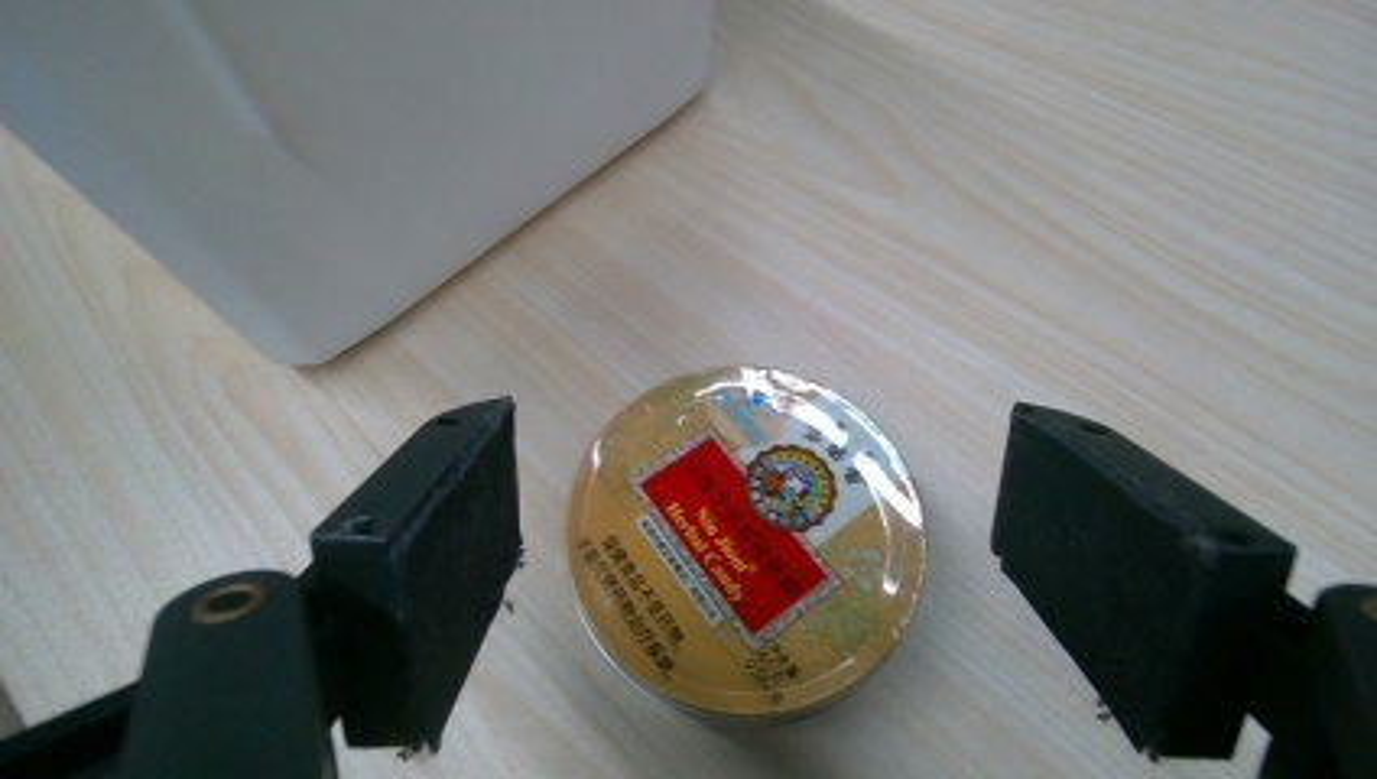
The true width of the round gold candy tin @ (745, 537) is 66mm.
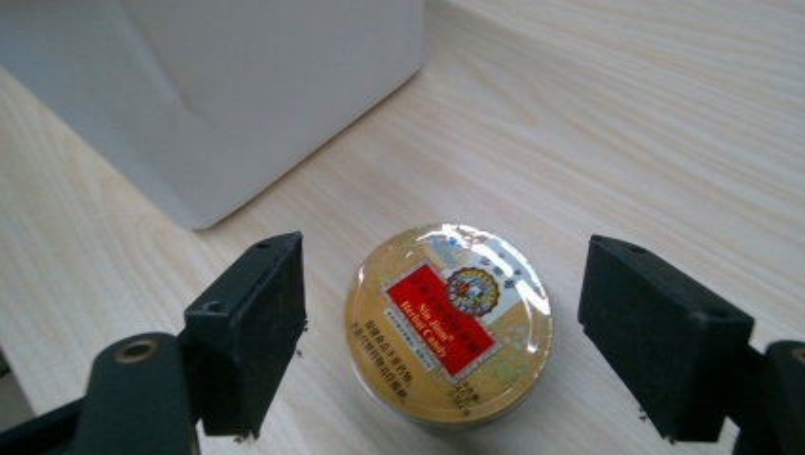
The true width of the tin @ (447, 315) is 66mm.
